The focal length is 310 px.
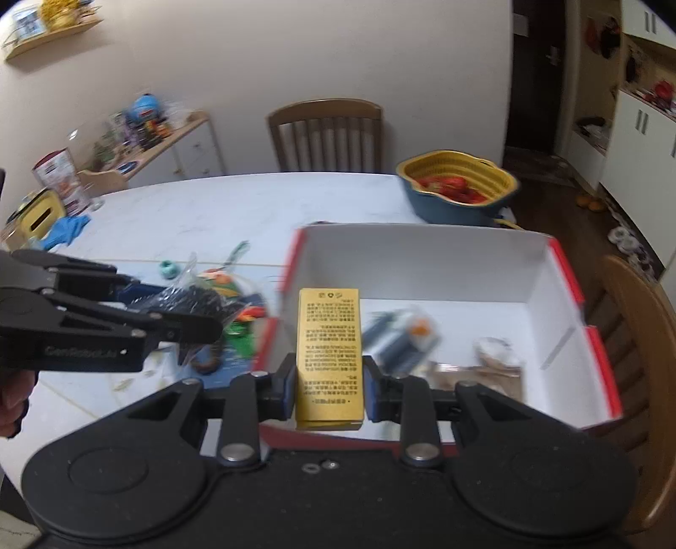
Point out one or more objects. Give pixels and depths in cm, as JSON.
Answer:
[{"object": "bag", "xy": [186, 298], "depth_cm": 18.0}, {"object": "flat yellow printed box", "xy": [328, 346], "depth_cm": 13.2}]

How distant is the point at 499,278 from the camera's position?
33.5 cm

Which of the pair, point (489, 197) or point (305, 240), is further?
point (489, 197)

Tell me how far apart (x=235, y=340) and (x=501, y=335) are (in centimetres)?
31.9

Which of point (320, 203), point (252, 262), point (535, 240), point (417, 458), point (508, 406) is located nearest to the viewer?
point (417, 458)

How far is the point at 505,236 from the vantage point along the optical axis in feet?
0.966

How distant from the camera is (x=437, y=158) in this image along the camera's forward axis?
1.672ft

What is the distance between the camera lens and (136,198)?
2.399 ft

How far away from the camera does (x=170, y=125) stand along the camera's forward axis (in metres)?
1.089

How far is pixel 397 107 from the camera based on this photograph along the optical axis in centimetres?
109.0

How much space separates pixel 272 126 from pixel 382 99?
1.483 feet

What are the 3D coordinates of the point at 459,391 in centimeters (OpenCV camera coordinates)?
(3.9, 3.1, 8.6)

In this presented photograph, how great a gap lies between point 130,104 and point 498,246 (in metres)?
1.571

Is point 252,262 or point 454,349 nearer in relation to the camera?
point 454,349

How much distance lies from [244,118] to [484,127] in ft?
3.390

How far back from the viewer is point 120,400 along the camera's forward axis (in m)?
0.317

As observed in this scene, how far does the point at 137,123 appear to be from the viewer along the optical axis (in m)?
1.060

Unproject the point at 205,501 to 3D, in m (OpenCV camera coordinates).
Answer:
(-0.022, 0.036, 0.041)
